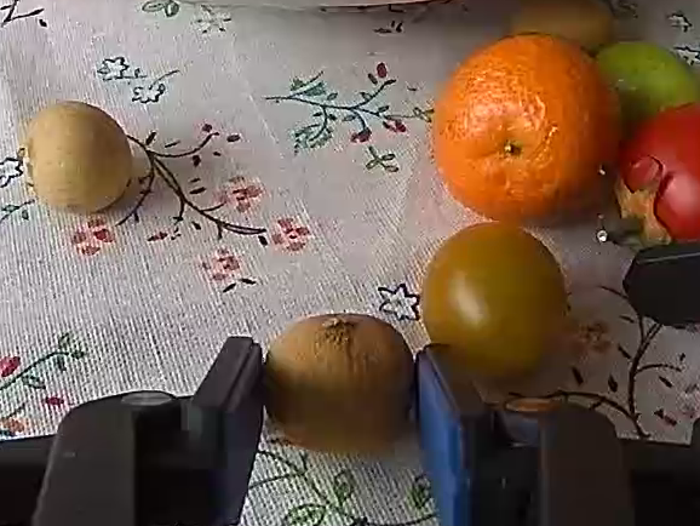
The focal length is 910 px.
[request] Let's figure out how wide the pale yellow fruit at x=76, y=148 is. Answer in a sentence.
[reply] In reality, the pale yellow fruit at x=76, y=148 is 2.4 centimetres wide.
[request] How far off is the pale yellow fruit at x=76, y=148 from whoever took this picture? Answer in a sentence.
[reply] The camera is separated from the pale yellow fruit at x=76, y=148 by 19.3 centimetres.
